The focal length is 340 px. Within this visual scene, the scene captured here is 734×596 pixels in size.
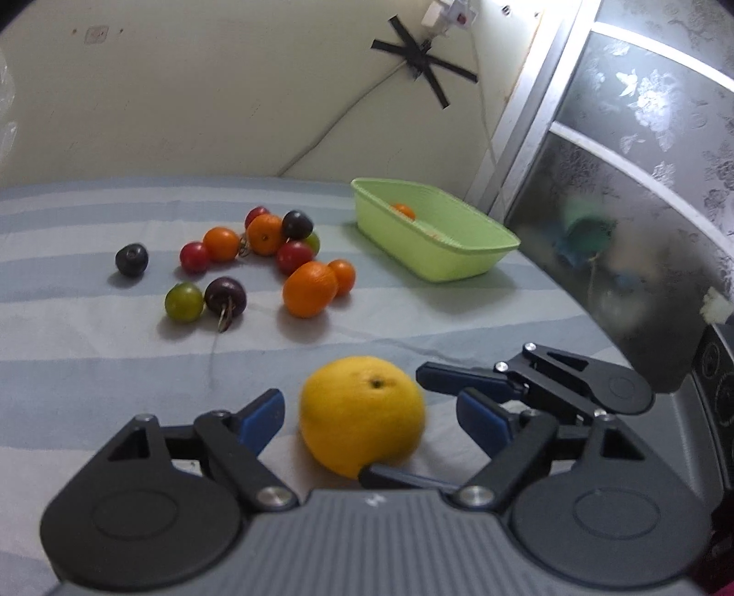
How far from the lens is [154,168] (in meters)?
0.381

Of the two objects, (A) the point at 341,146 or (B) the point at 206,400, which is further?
(A) the point at 341,146

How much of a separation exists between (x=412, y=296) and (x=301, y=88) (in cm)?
35.7

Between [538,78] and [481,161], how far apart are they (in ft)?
0.760

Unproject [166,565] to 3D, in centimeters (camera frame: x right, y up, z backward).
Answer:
(-3.4, -4.0, -3.7)

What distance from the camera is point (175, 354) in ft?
0.597

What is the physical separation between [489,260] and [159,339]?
32.4cm

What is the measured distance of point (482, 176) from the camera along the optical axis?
66.3 centimetres

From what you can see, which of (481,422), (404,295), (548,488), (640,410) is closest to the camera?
(548,488)

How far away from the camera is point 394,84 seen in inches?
18.20

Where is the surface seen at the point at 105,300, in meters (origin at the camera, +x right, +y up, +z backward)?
(-0.192, 0.013, -0.188)

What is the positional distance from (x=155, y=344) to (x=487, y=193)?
68.0cm

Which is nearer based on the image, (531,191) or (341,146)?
(341,146)

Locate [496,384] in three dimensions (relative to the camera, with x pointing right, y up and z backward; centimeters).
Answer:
(6.4, -3.6, -17.3)

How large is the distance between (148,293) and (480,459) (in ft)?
0.844

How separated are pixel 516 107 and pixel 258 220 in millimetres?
588

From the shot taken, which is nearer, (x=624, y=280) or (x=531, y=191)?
(x=624, y=280)

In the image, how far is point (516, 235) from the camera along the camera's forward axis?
67.9 centimetres

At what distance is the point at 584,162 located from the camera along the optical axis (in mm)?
510

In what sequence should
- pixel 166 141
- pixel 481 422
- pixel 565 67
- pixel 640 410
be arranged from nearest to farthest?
pixel 481 422 < pixel 640 410 < pixel 166 141 < pixel 565 67

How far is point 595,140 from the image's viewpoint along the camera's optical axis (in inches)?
18.88

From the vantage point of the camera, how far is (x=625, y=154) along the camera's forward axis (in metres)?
0.438

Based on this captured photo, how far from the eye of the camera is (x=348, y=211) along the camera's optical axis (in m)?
0.433
